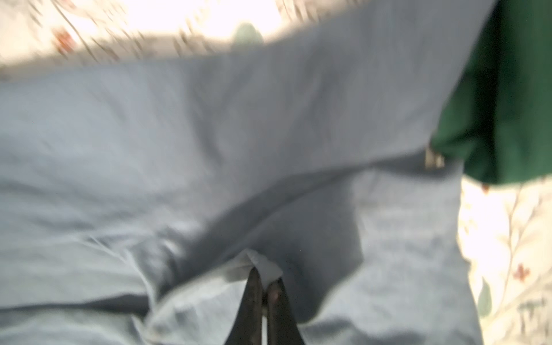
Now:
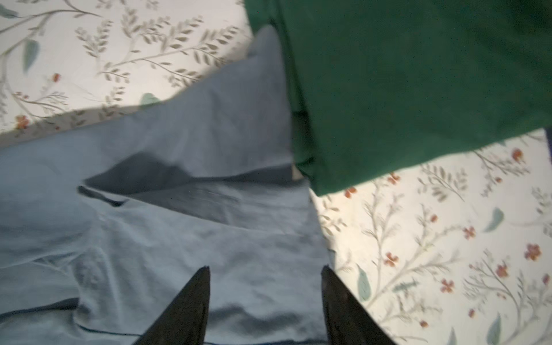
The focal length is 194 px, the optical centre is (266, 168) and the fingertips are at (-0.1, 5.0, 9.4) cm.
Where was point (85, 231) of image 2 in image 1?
[152, 208]
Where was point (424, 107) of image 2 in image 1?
out of view
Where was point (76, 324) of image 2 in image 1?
[143, 337]
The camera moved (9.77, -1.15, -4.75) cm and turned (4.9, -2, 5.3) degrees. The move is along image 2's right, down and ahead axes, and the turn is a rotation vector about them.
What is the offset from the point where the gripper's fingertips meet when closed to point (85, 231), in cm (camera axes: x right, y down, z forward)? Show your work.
In image 1: (152, 208)
Lens distortion: small
Without the rotation = (152, 208) rotated by (-4.9, 2, -5.3) degrees = (163, 235)
Shift in x = 163 - 85 = 78 px
Pixels from centre = 163 - 266 = -103 px
Depth = (focal length * move right - pixels from centre * move ahead) / shift = (194 * 9.77 - (-103) * (-4.75)) / 78 = (1895.38 - 489.25) / 78 = 1406.13 / 78 = 18.0 cm
Right of the camera ~ -16.8 cm
Down from the camera ~ 5.5 cm
Offset = (right, down, depth) - fingertips = (-16.8, 5.5, 18.0) - (-0.1, 5.0, 9.4) = (-16.7, 0.5, 8.6) cm
Is that point where the fingertips would close? no
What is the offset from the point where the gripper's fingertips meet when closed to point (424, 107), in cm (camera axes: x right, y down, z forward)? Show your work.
In image 1: out of view, so can't triangulate
Depth by eye ~ 15.2 cm
Right of the camera ~ 12.5 cm
Down from the camera ~ -4.5 cm
Offset = (right, down, depth) - fingertips = (12.5, -4.5, 15.2) - (-0.1, 5.0, 9.4) = (12.6, -9.5, 5.8) cm
Is that point where the fingertips would close? no
